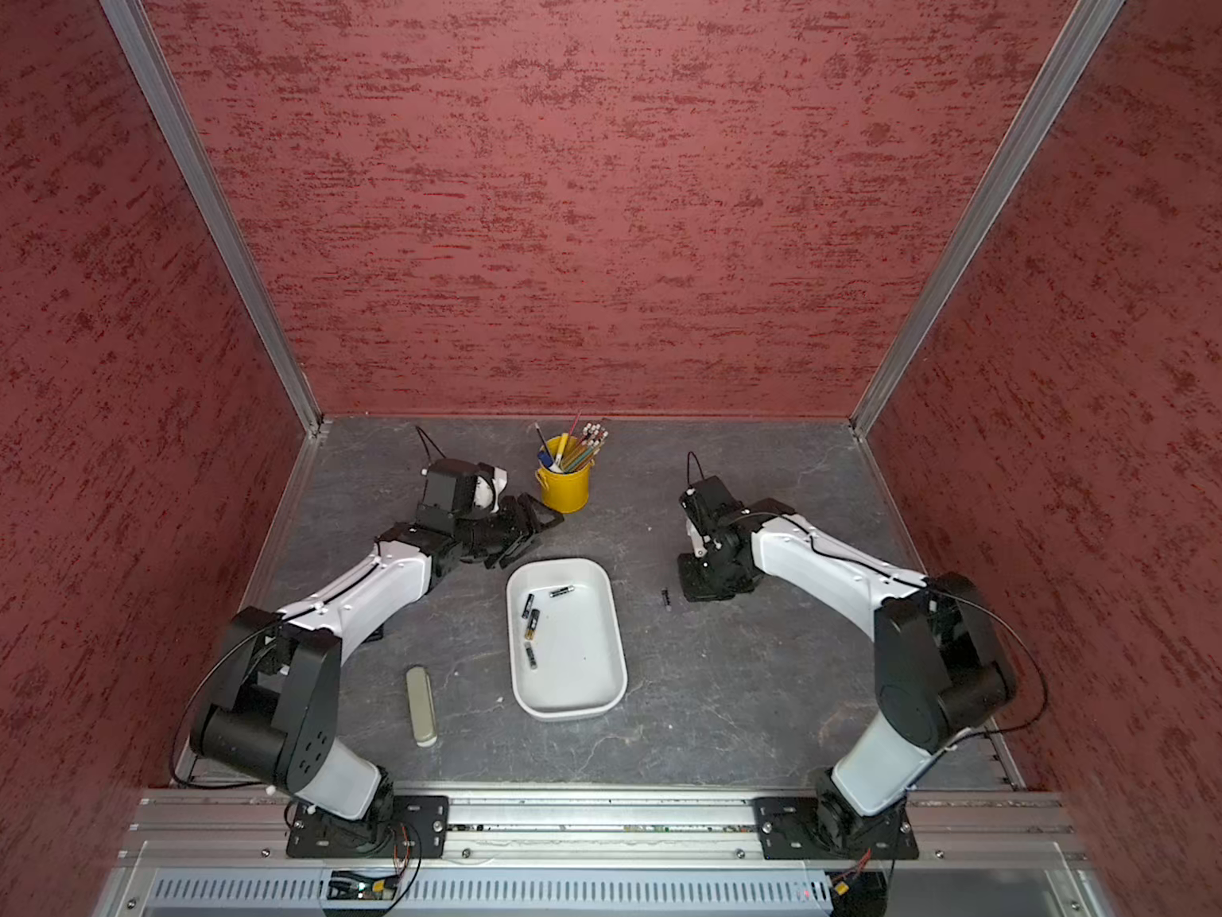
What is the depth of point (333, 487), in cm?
112.3
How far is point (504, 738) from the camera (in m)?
0.827
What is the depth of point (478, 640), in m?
0.924
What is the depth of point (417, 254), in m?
0.972
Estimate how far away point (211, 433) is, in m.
0.929
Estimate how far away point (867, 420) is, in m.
1.238
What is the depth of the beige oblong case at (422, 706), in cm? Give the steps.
Opposite edges: (417, 665), (428, 748)
True span ≈ 11.4 cm
Apparent span = √((428 - 417)² + (748 - 665)²) = 84 px
Focal length ≈ 580 px
Depth = focal length · true span / apparent span = 580 · 11.4 / 84 = 78.7 cm
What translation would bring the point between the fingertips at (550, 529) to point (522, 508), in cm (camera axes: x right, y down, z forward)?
-3.7, -3.6, -7.8
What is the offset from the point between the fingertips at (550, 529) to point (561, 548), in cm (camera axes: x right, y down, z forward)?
1.7, 5.1, 16.6
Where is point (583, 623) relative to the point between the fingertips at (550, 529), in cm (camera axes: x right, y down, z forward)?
5.3, 15.9, 5.8
